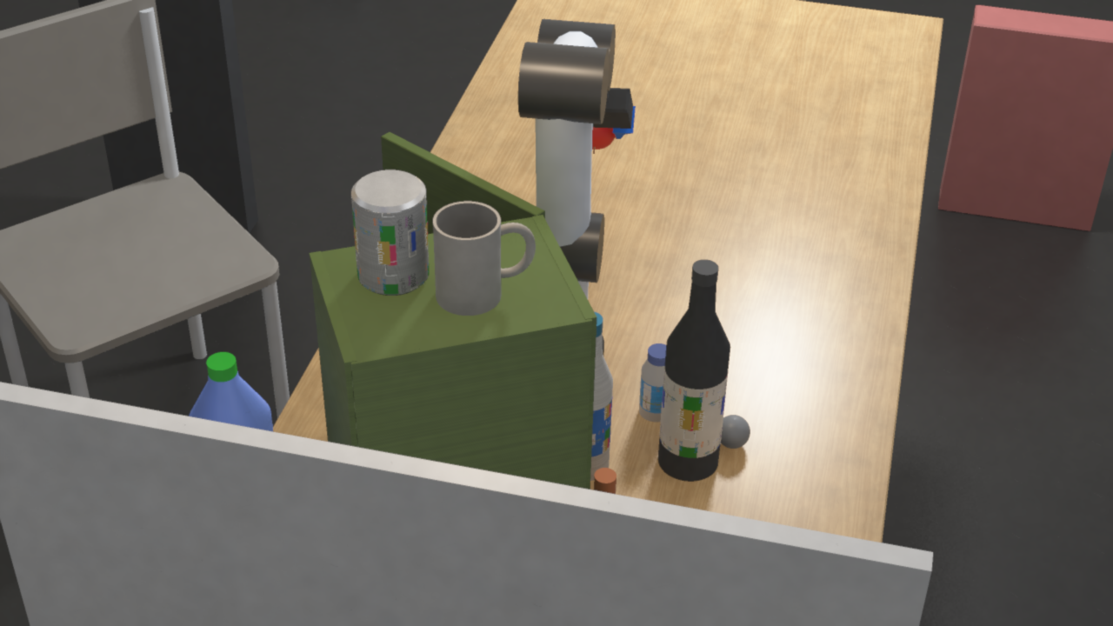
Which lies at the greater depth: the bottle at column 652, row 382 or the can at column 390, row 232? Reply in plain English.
That would be the bottle.

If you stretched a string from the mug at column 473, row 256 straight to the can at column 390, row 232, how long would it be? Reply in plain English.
The distance is about 0.09 m.

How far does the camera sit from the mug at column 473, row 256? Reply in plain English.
Roughly 1.58 m.

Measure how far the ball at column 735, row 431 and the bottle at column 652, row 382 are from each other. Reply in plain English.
0.12 m

